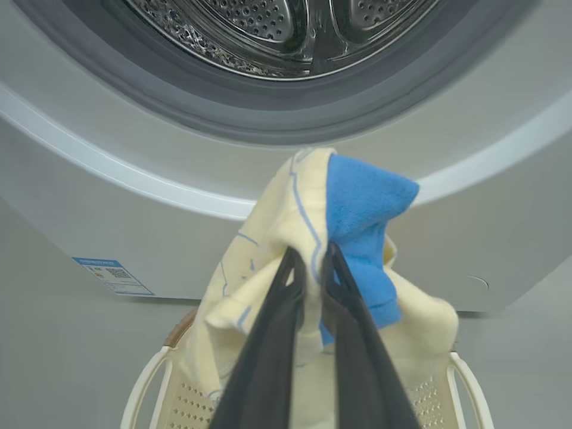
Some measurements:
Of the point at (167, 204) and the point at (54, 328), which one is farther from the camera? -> the point at (54, 328)
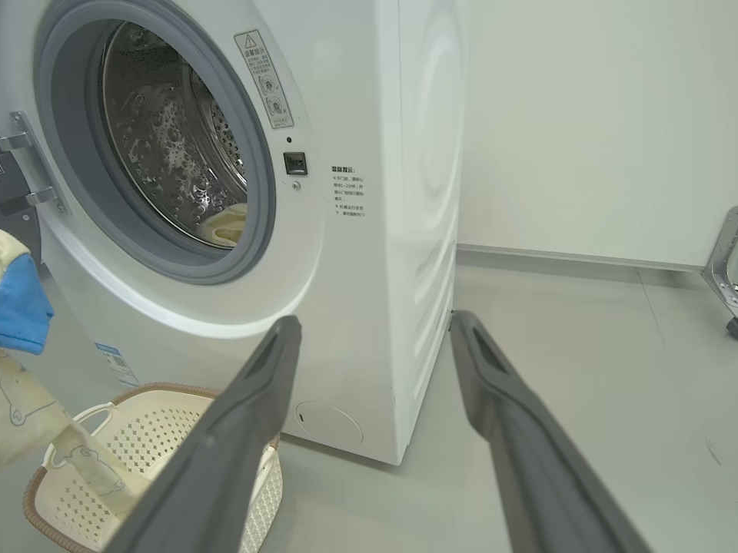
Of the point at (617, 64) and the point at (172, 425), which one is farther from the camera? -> the point at (617, 64)
